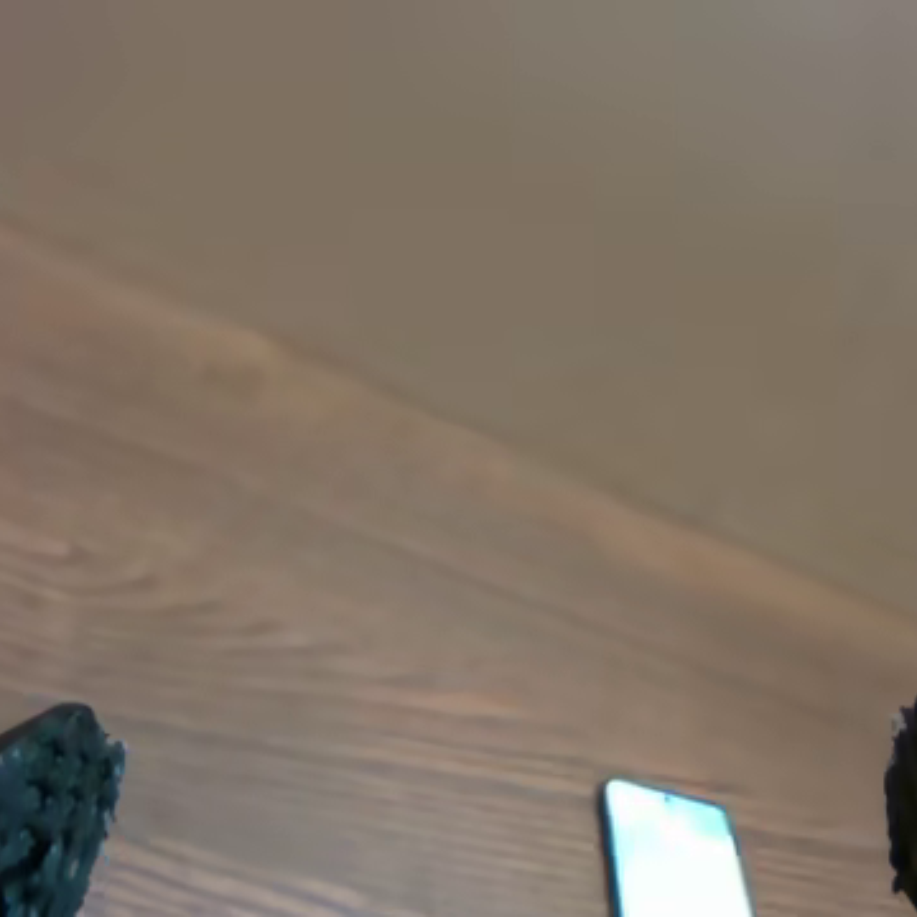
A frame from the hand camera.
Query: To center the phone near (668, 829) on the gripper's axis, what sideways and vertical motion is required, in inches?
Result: 3.0 inches to the right, 10.8 inches down
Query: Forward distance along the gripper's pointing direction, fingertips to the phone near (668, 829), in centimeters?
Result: 21.8 centimeters
